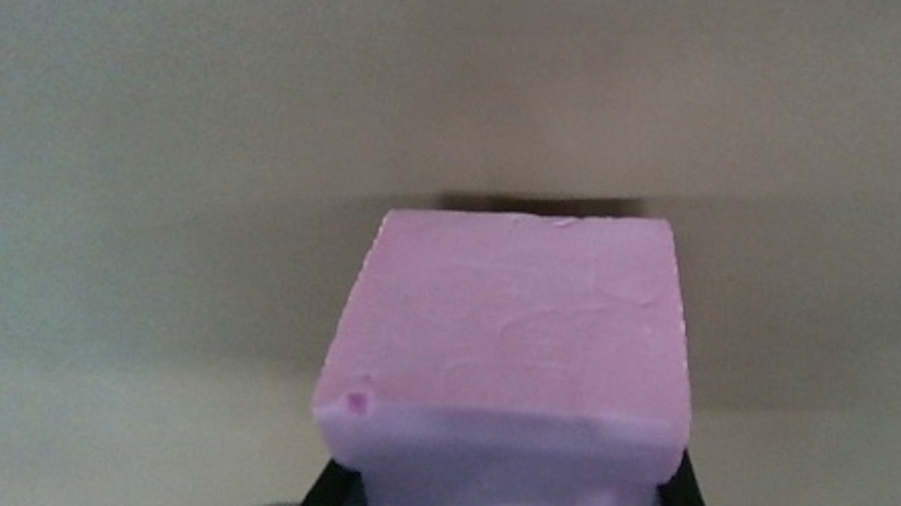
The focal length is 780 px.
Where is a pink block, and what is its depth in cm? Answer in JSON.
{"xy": [502, 390], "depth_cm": 12.8}
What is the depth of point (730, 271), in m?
0.194
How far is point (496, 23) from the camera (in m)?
0.158
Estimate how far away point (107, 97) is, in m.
0.171
